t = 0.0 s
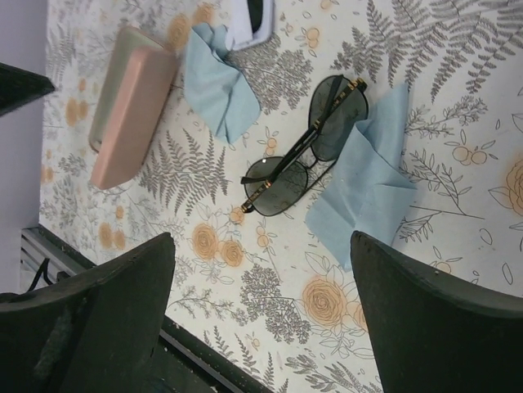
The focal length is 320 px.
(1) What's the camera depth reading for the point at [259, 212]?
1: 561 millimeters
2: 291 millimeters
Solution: 2
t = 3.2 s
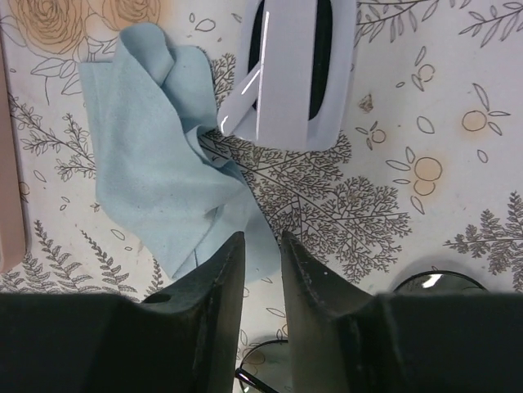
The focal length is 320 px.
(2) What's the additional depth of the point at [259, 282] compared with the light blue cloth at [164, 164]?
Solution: 25 millimeters
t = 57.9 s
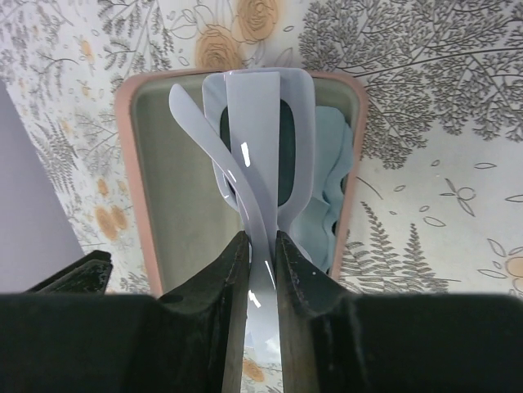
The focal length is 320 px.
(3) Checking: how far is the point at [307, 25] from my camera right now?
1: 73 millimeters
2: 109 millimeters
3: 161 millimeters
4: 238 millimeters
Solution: 3
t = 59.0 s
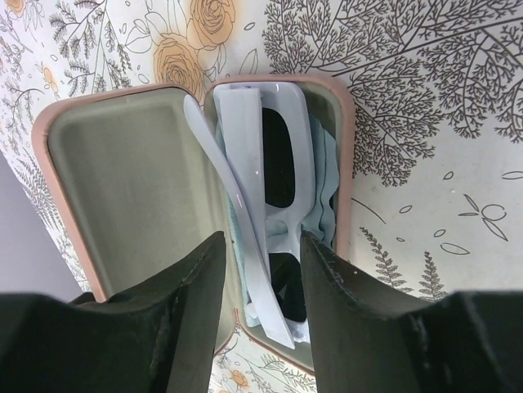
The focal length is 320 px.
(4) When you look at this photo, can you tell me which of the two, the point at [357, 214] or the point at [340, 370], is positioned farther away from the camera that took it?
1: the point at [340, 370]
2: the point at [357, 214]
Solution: 2
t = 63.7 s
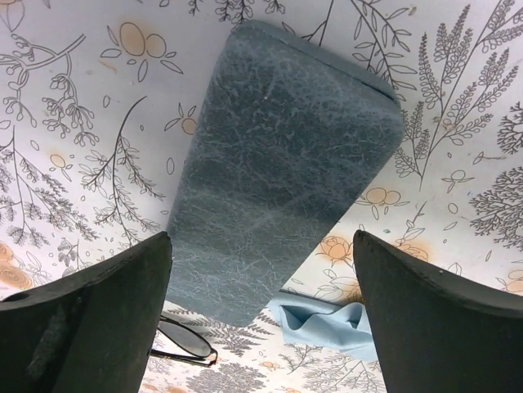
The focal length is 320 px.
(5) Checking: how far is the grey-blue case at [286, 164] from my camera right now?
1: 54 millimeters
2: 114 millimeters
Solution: 2
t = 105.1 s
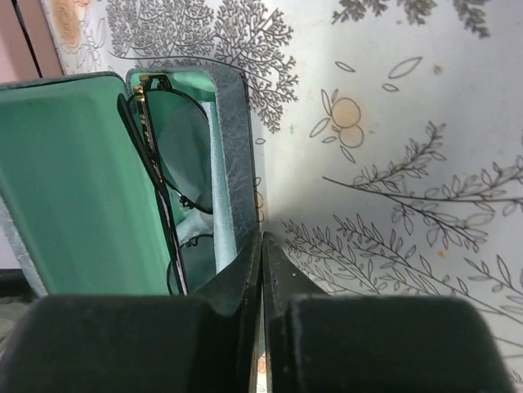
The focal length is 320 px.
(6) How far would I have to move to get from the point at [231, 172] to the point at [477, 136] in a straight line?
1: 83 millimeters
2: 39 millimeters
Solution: 1
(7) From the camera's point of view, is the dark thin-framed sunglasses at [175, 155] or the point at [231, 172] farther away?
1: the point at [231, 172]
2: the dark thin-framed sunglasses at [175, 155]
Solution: 2
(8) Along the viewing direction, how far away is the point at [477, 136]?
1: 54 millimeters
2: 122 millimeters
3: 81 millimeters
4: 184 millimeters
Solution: 3
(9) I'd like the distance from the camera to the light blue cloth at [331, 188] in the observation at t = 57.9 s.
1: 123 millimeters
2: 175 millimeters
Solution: 2
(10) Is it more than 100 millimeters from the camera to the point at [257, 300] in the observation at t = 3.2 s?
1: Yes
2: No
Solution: 1
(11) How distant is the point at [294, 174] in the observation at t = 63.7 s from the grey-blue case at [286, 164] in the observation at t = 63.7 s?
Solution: 5 millimeters
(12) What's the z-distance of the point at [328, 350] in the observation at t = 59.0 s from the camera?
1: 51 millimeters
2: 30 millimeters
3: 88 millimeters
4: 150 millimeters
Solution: 3
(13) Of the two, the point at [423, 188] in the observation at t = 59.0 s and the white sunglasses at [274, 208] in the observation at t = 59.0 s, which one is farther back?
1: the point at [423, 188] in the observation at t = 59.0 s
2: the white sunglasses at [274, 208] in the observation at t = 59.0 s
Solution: 2
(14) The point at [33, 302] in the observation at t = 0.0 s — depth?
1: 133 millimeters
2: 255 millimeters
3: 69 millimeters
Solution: 3
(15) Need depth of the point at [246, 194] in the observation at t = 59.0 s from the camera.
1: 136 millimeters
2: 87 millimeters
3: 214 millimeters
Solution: 1
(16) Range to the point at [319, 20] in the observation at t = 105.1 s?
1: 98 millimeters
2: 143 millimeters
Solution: 1
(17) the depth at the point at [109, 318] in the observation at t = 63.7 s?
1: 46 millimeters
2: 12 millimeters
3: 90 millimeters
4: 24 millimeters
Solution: 3
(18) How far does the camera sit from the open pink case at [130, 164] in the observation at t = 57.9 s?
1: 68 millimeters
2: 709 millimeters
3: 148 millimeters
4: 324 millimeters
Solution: 3
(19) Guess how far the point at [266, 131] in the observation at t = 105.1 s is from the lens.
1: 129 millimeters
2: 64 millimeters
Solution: 1
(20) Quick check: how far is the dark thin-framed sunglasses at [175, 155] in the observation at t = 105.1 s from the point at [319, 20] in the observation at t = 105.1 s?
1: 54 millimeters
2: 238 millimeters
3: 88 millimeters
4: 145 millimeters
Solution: 3
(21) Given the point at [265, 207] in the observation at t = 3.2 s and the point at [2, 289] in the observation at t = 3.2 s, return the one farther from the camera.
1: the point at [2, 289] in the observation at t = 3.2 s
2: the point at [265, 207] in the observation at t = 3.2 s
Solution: 1
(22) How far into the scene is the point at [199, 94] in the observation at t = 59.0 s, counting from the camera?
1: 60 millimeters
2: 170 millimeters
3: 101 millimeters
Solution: 2
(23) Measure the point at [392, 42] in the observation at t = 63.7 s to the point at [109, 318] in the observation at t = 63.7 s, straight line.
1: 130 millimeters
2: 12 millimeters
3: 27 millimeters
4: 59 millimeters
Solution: 1
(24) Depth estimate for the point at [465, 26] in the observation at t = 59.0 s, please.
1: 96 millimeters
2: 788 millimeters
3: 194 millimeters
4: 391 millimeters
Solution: 1
